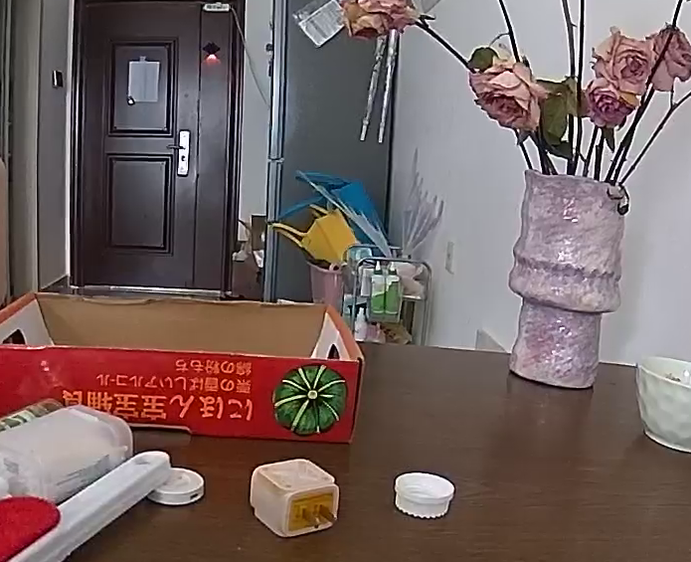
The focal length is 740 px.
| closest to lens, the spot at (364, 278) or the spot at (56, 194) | The spot at (364, 278). |
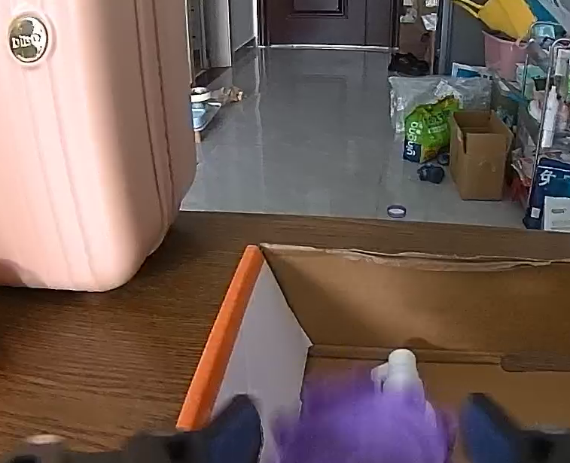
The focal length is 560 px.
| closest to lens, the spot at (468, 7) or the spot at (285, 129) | The spot at (468, 7). |
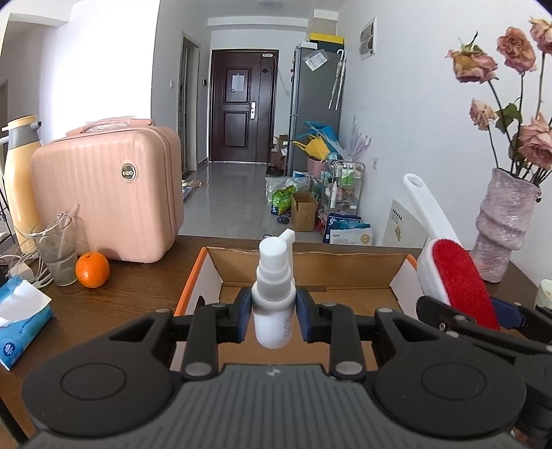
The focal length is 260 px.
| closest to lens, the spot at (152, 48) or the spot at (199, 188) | The spot at (152, 48). |
